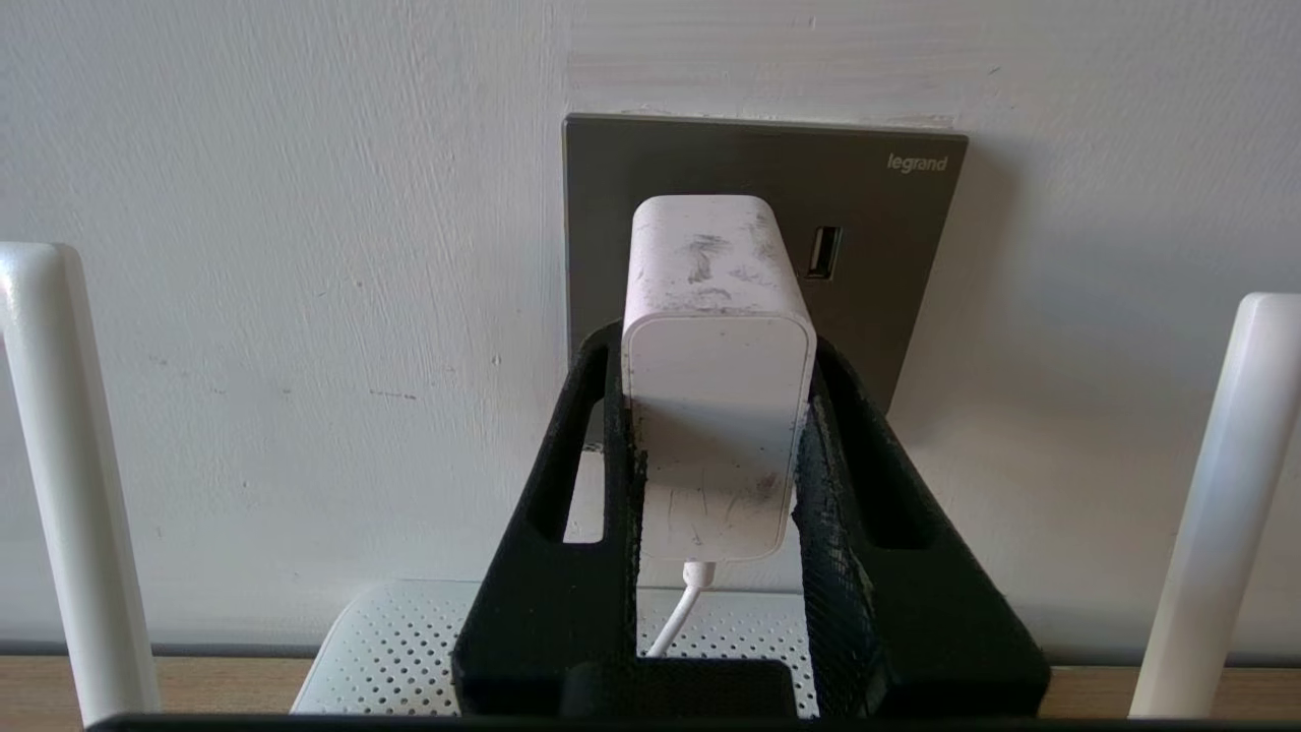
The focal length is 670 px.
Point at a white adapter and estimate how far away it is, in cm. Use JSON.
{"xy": [717, 407], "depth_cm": 10.9}
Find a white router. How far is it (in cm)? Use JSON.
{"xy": [407, 652], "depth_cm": 20.8}
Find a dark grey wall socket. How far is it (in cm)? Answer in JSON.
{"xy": [894, 234], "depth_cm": 15.7}
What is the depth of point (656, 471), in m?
0.115
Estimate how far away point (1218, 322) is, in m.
0.184
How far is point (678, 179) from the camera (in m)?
0.151
